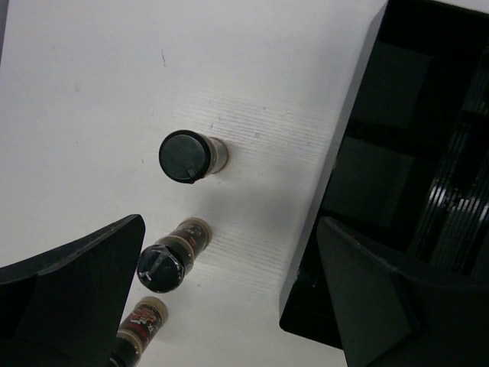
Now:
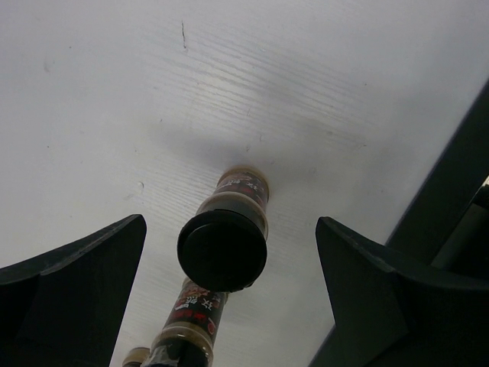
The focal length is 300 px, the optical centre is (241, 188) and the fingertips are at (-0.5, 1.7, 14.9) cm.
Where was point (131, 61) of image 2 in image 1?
[130, 78]
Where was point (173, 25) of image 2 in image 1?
[156, 52]
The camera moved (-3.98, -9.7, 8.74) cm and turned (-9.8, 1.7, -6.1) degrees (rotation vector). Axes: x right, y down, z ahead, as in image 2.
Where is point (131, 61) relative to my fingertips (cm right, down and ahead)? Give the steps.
Same point in image 1: (130, 78)
Lens distortion: small
Without the rotation = (130, 78) rotated by (9.8, -1.7, 6.1) degrees = (126, 0)
Disparity in y = 0 - 61 = -61 px
Pixels from centre = 0 - 188 = -188 px
Depth = (focal length * move down - pixels from centre * move ahead) / disparity = (300 * (-9.7) - (-188) * 8.74) / (-61) = (-2910 - (-1643.12)) / (-61) = -1266.88 / (-61) = 20.8 cm
Right of the camera: about -7.8 cm
Down from the camera: about -8.9 cm
From the fingertips = (right, down, depth) - fingertips = (-7.8, -8.9, 20.8) - (-0.5, 1.7, 14.9) = (-7.3, -10.6, 5.9) cm
Between the fingers? no
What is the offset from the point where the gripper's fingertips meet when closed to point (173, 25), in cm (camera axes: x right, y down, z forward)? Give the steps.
Same point in image 1: (156, 52)
Lens distortion: small
Without the rotation = (156, 52) rotated by (9.8, -1.7, 6.1) degrees = (156, -27)
Disparity in y = -27 - 25 = -52 px
Pixels from centre = -27 - 188 = -215 px
Depth = (focal length * move down - pixels from centre * move ahead) / disparity = (300 * (-9.7) - (-215) * 8.74) / (-52) = (-2910 - (-1879.1)) / (-52) = -1030.9 / (-52) = 19.8 cm
Right of the camera: about -4.6 cm
Down from the camera: about -10.9 cm
From the fingertips = (right, down, depth) - fingertips = (-4.6, -10.9, 19.8) - (-0.5, 1.7, 14.9) = (-4.1, -12.6, 4.9) cm
Between the fingers? no
